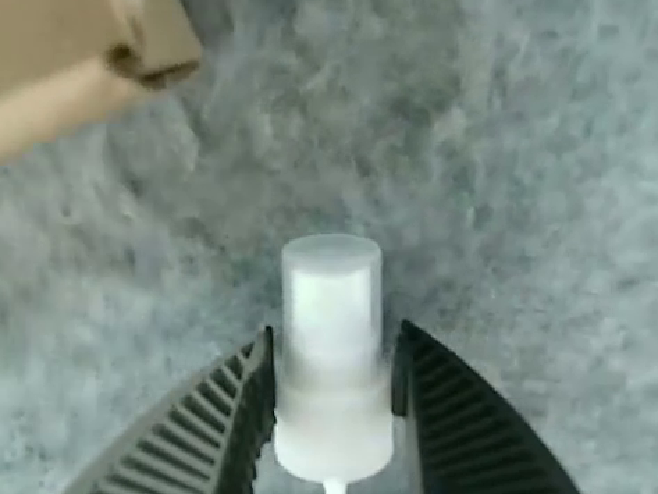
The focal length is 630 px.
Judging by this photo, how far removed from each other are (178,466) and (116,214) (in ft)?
0.177

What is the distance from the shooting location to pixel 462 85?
12.4 centimetres

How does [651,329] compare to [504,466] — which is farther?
[651,329]

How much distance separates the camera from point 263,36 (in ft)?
0.388

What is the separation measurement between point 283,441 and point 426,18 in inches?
3.39

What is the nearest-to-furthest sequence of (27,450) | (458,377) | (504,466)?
1. (504,466)
2. (458,377)
3. (27,450)

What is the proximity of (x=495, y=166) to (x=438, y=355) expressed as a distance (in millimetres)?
40

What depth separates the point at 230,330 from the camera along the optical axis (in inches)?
5.21

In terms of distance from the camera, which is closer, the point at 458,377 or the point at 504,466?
the point at 504,466

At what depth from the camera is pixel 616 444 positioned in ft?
0.476

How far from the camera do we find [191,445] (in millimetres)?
98

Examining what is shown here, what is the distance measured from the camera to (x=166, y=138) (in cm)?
12.2

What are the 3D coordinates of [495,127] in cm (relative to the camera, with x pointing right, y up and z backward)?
(3.3, 2.4, -12.6)

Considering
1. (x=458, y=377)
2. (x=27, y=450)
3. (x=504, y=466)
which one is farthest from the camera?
(x=27, y=450)

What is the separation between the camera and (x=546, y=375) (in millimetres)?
140

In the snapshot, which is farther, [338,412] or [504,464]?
[338,412]

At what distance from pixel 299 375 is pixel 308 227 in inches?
1.18

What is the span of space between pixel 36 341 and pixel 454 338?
0.290 feet

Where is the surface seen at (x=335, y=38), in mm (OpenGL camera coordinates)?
(1, 39, -119)

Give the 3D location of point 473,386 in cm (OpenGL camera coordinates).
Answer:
(2.5, -2.4, -10.8)

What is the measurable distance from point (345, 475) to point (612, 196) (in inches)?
3.11

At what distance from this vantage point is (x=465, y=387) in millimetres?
108

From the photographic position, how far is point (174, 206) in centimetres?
12.5
